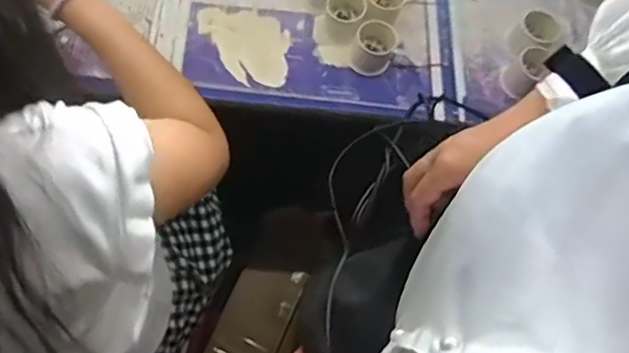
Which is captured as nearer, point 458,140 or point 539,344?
point 539,344

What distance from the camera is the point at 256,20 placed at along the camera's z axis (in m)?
0.780

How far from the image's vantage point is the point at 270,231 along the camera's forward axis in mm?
1168

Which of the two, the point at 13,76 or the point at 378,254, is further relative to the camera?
the point at 378,254

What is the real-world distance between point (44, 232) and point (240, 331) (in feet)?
2.600

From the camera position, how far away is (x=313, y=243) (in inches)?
46.60

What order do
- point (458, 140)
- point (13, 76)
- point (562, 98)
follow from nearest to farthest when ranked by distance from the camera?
point (13, 76)
point (562, 98)
point (458, 140)

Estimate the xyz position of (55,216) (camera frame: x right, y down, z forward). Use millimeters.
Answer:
(-177, 27, 380)

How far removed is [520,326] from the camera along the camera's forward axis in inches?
10.47

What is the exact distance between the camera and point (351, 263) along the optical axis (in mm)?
559

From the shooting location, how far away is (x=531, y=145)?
297mm

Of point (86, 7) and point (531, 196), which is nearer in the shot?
point (531, 196)

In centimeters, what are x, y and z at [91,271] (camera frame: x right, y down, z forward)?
(-16.5, 7.0, 41.8)

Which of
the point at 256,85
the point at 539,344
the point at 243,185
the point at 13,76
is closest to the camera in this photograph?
the point at 539,344

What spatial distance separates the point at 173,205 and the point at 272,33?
323 mm

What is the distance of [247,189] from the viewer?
1.138m

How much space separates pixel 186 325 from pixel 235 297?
1.314 feet

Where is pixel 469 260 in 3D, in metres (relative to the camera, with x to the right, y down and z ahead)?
(0.073, 0.040, 0.299)

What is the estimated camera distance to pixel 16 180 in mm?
360

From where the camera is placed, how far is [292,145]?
3.512 ft

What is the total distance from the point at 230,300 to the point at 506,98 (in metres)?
0.637

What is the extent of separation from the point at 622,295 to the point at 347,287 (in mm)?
317

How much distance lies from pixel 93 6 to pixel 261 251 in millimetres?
693
